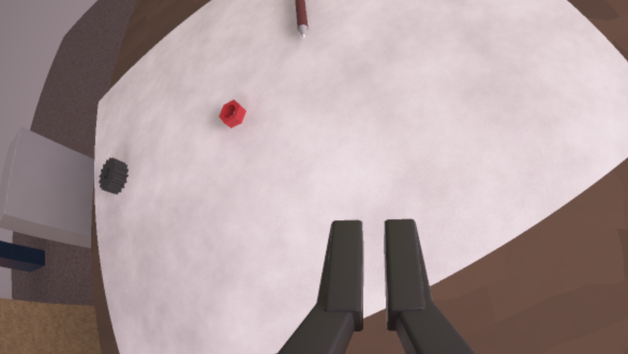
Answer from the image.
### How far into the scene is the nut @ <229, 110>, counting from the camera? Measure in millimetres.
Roughly 261 millimeters

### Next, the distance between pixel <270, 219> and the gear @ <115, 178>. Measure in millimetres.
Roughly 196 millimeters

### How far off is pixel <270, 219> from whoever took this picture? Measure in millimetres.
Roughly 219 millimeters

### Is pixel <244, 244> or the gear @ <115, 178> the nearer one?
Pixel <244, 244>

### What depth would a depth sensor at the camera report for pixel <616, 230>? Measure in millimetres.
Roughly 125 millimeters

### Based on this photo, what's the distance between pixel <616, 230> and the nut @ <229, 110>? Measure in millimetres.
Roughly 299 millimeters

